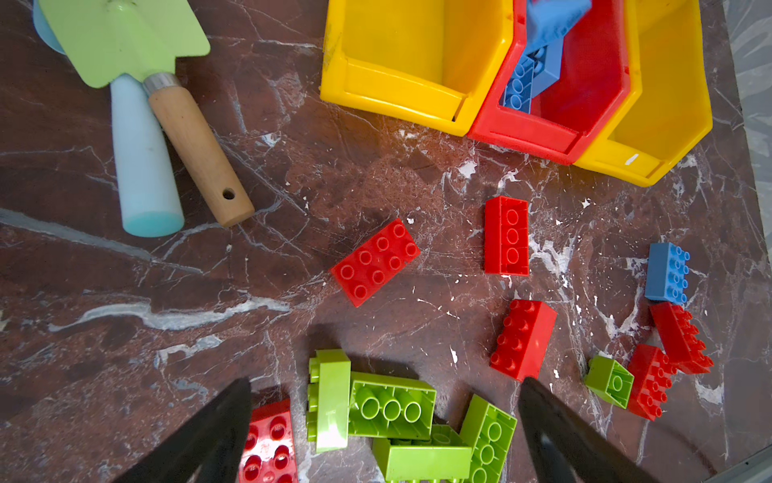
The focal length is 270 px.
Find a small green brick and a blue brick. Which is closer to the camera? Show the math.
Small green brick: at (609, 379), depth ≈ 26.1 cm
Blue brick: at (666, 277), depth ≈ 31.0 cm
Compare the depths: 26.1 < 31.0
Closer to the camera: small green brick
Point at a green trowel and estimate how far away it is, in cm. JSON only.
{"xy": [116, 37], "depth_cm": 15.6}
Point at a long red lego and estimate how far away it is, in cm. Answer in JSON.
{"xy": [529, 323], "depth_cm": 22.8}
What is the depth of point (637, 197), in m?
0.339
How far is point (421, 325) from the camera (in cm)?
22.5
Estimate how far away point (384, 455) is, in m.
0.180
